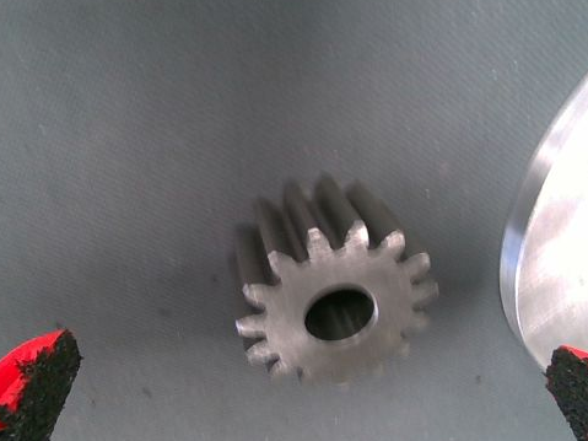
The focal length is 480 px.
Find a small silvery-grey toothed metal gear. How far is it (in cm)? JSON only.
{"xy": [338, 288], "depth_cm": 9.6}
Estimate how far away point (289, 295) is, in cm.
9.4
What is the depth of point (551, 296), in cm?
13.1
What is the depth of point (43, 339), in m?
0.09
